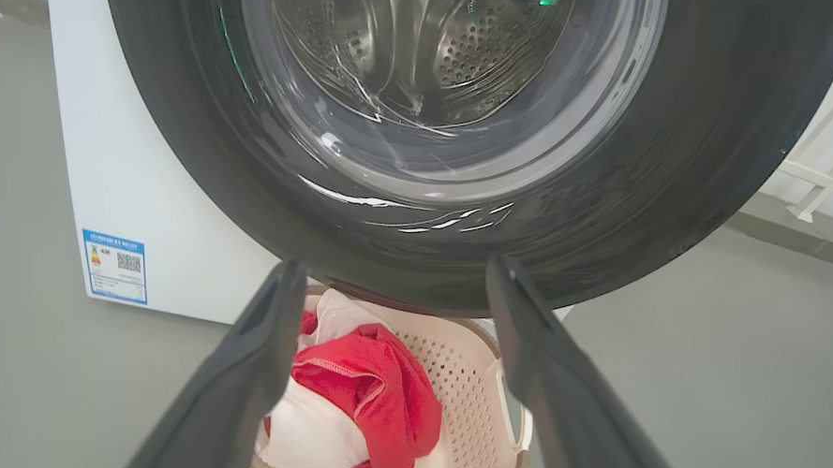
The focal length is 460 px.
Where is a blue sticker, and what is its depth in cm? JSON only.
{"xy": [114, 253], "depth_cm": 57.2}
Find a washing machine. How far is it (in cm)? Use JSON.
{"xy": [418, 70], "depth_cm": 46.2}
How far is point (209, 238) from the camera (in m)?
0.549
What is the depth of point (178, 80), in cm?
39.5
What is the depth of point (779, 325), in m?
1.173
